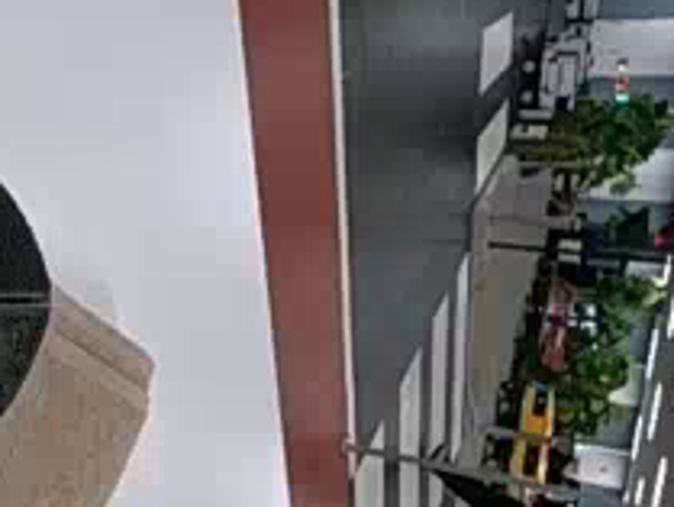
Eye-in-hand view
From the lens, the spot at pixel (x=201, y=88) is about 0.46 metres away.
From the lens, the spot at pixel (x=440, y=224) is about 5.41 metres away.
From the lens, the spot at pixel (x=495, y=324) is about 8.54 metres away.
